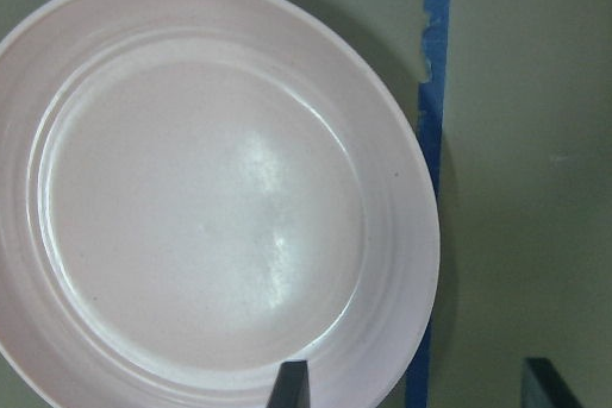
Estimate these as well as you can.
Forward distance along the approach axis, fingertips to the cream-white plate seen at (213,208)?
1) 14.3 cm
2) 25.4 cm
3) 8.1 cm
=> 3
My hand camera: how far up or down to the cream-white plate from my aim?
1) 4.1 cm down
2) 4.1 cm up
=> 2
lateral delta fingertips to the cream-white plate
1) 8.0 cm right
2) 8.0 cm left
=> 2
